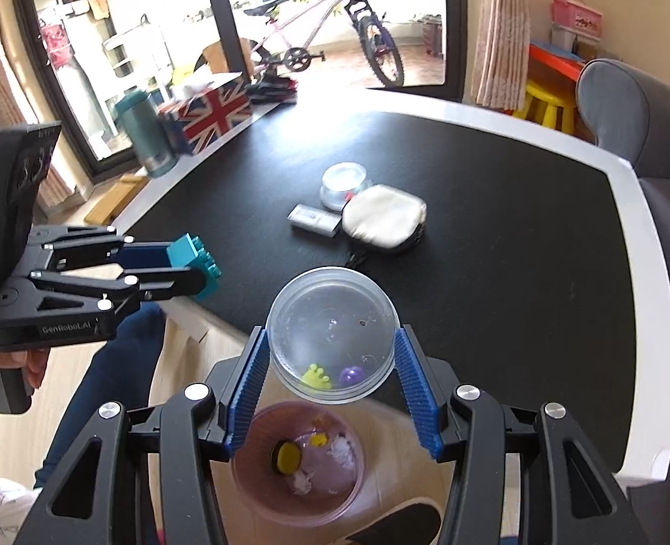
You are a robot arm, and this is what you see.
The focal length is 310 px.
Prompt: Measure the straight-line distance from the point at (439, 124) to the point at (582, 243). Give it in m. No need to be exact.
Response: around 0.30 m

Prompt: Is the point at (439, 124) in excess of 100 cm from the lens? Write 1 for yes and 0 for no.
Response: 0

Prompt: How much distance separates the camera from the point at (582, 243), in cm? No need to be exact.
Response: around 27 cm

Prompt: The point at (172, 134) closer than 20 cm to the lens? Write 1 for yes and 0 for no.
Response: 0

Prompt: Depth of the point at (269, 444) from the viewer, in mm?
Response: around 507 mm

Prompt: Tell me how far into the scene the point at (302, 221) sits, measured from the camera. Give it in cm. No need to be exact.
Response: around 32 cm

